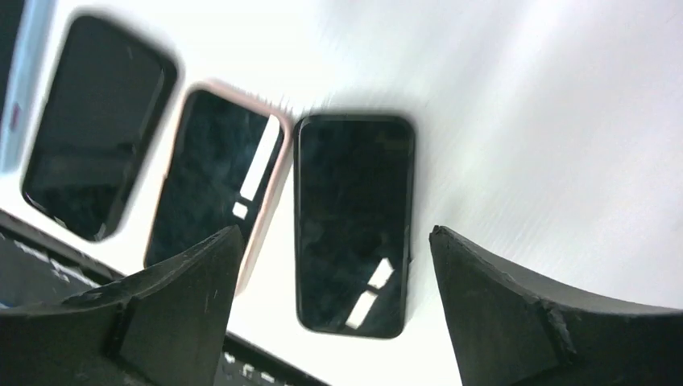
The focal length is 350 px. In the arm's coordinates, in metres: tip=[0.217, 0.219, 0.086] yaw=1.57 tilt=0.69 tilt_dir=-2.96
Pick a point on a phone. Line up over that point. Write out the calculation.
Phone: at (354, 149)
Spot straight below the gripper: (353, 195)
Offset right in the image ≈ 0.001 m
Offset up in the image ≈ 0.029 m
Image right, in the arm's axes = (cos(yaw), sin(yaw)) = (cos(1.57), sin(1.57)) = (0.001, 1.000)
Image up, in the arm's axes = (-sin(yaw), cos(yaw)) = (-1.000, 0.001)
Move = offset right × image right + offset up × image up = 0.001 × (0.001, 1.000) + 0.029 × (-1.000, 0.001) = (-0.029, 0.001) m
New position = tip + move = (0.217, 0.219) + (-0.029, 0.001) = (0.188, 0.220) m
Distance to move = √((-0.029)² + 0.001²) = 0.029 m
Lined up to begin with (within 0.02 m)? 0.029 ≥ 0.02, so no
